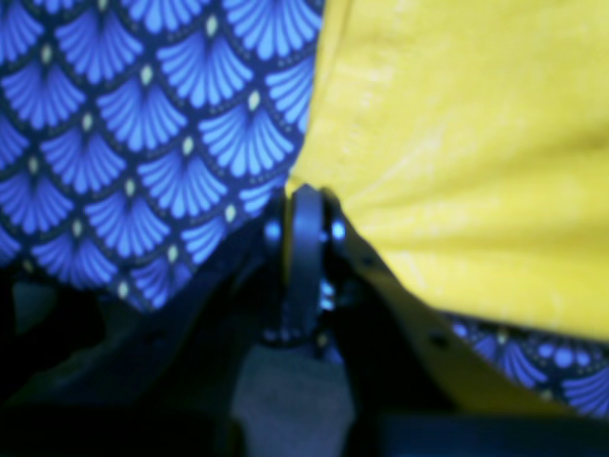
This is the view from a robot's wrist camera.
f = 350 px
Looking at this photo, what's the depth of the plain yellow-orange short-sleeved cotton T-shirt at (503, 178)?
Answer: 11.1 cm
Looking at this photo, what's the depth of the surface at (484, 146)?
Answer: 10.9 cm
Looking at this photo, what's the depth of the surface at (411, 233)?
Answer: 11.5 cm
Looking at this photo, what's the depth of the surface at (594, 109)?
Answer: 10.5 cm
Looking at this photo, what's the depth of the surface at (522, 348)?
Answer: 11.6 cm
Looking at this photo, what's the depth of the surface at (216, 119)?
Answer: 11.7 cm
